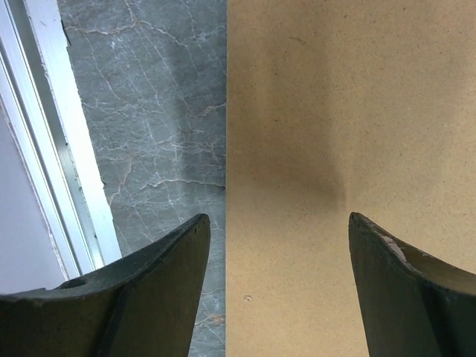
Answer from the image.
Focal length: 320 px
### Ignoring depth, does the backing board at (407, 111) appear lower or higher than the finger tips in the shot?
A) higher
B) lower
A

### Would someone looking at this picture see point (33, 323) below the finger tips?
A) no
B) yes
B

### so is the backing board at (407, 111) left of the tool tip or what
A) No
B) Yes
A

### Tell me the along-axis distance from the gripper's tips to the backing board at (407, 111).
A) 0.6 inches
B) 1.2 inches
B

